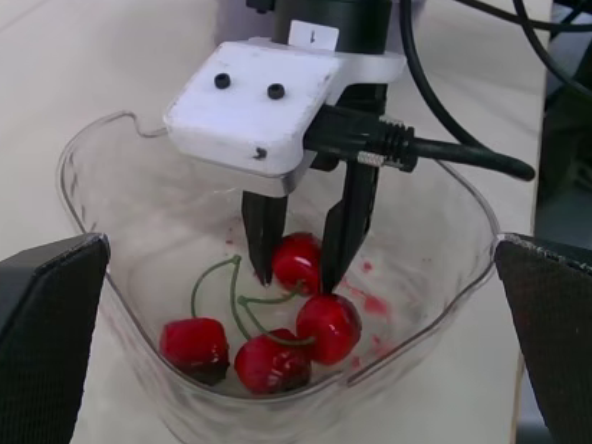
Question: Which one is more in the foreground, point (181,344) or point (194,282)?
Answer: point (181,344)

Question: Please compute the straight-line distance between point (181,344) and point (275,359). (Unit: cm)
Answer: 3.9 cm

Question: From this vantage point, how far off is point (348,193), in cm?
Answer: 24.6 cm

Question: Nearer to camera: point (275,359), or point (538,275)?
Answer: point (538,275)

